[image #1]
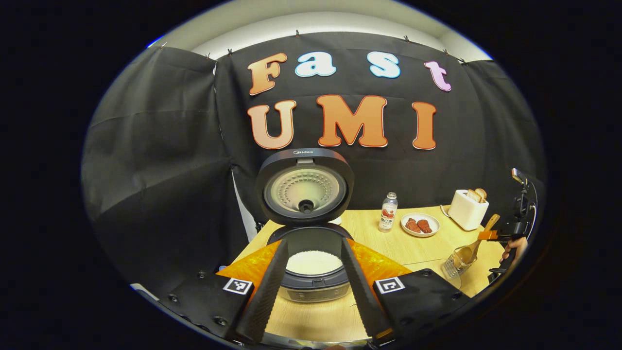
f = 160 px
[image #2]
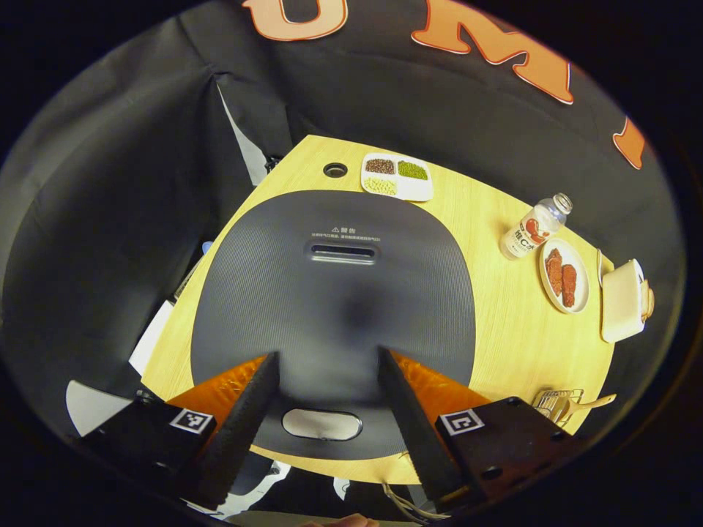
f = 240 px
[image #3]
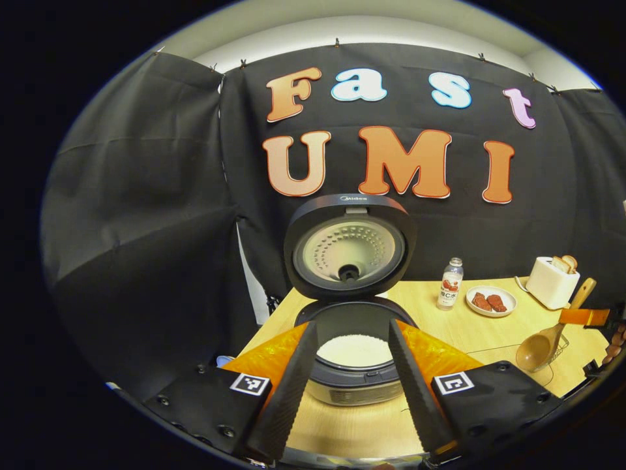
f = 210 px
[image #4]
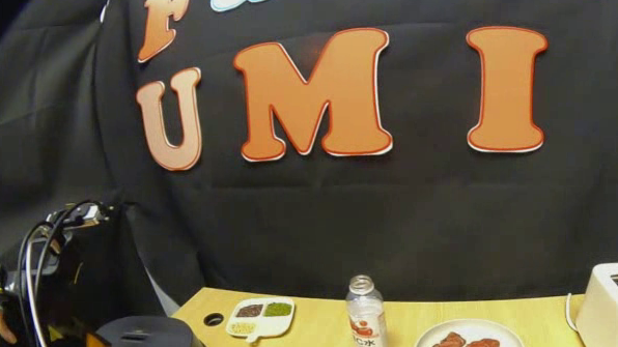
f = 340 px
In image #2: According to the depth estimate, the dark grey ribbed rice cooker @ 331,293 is 7 inches from the camera.
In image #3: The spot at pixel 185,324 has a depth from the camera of 27 inches.
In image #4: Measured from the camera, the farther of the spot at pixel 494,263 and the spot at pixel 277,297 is the spot at pixel 277,297.
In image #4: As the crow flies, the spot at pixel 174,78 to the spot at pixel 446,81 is 25 inches.
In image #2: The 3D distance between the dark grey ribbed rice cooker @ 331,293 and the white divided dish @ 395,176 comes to 15 inches.
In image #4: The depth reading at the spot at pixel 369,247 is 28 inches.
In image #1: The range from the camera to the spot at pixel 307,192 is 15 inches.
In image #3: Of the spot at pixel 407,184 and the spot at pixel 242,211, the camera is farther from the spot at pixel 242,211.
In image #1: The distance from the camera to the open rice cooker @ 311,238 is 16 inches.
